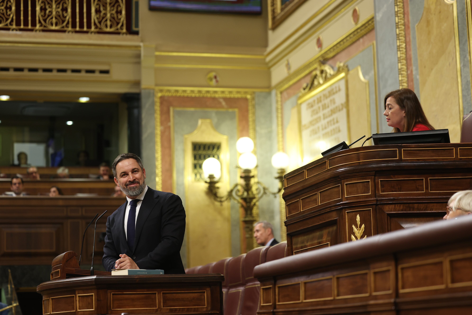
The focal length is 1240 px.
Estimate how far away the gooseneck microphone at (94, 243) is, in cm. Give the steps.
Opposite edges: (105, 211), (91, 275)
Actual size across the view ≈ 33.0 cm
Size in the image = √((105 − 91)² + (275 − 211)²) = 66 px
Depth = focal length × actual size / size in the image = 1240 × 33.0 / 66 = 620.0 cm
